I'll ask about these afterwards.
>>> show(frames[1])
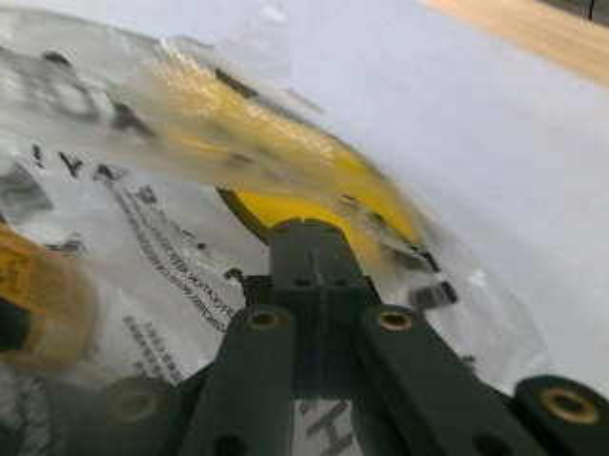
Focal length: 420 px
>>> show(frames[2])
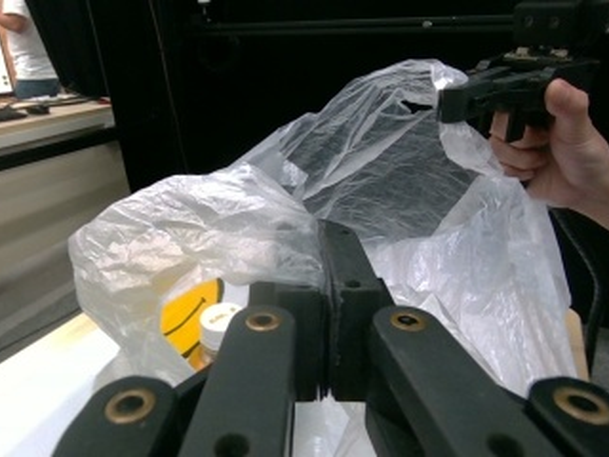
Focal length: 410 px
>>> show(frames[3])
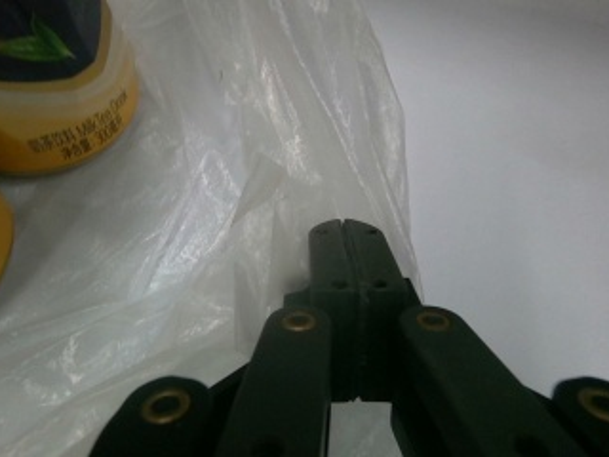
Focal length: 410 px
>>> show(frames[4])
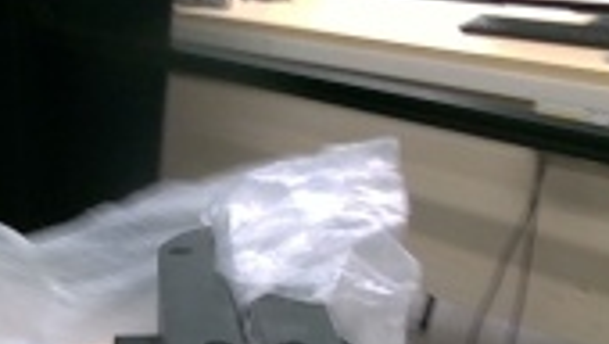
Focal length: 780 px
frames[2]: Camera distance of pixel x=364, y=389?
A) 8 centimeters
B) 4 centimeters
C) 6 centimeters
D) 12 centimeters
A) 8 centimeters
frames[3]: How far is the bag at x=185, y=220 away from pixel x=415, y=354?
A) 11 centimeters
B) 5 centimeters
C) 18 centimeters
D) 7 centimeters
D) 7 centimeters
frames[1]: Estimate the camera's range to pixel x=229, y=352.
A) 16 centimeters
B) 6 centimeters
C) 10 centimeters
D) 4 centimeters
B) 6 centimeters
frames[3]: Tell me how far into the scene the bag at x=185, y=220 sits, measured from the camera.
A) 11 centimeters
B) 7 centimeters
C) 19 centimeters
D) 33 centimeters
A) 11 centimeters
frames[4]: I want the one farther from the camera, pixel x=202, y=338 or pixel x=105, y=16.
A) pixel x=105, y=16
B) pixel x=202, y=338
A) pixel x=105, y=16
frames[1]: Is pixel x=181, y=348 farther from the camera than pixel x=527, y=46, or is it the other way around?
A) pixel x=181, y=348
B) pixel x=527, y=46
B) pixel x=527, y=46
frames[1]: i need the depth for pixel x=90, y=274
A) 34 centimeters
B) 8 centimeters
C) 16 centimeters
C) 16 centimeters
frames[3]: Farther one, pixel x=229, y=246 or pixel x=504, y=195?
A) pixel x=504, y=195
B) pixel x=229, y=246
A) pixel x=504, y=195
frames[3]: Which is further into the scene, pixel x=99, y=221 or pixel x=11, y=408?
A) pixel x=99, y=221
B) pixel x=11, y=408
A) pixel x=99, y=221
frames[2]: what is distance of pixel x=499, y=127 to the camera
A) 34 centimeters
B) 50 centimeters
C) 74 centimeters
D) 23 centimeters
A) 34 centimeters
